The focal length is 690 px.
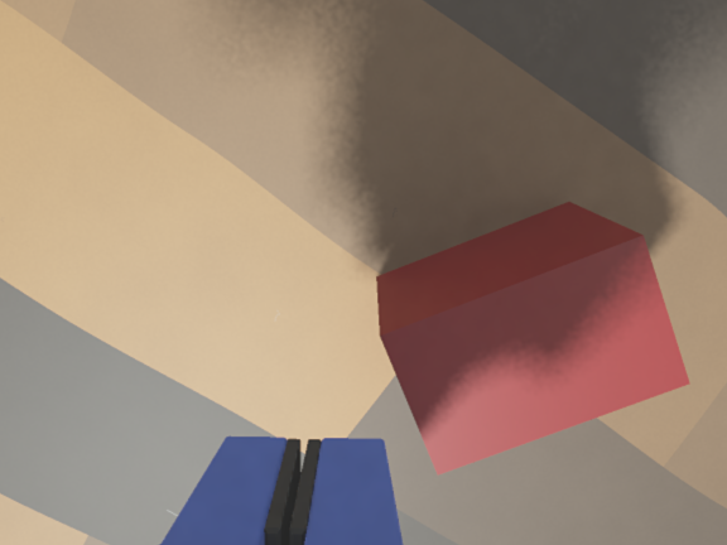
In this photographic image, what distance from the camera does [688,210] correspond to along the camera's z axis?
15.5cm

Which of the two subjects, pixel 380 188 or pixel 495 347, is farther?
pixel 380 188

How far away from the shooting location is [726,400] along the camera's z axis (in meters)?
0.165

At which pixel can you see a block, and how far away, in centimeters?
[526,333], 11.7 centimeters

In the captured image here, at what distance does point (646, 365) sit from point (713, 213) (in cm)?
5.6

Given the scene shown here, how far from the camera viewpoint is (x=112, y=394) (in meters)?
0.166

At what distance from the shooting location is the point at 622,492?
0.171 metres

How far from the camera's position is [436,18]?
14.6 cm

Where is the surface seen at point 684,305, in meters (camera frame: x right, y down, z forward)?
(0.075, 0.008, 0.160)

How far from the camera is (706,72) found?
0.148 m

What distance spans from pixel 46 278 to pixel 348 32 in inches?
3.46

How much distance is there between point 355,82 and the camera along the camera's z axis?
0.149m

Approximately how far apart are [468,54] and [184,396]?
0.334 ft

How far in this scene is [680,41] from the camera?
5.77 inches

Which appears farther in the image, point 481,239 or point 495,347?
point 481,239

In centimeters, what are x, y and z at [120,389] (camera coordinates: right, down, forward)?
(-5.8, 2.8, 16.5)

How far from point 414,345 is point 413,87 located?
2.40 inches
